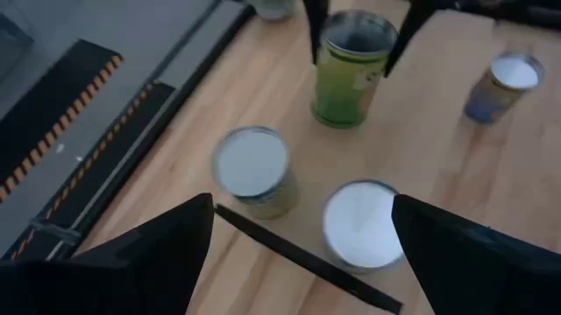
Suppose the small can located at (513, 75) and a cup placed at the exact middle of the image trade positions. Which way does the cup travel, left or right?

right

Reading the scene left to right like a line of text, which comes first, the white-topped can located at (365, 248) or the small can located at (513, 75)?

the white-topped can

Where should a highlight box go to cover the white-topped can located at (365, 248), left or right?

right

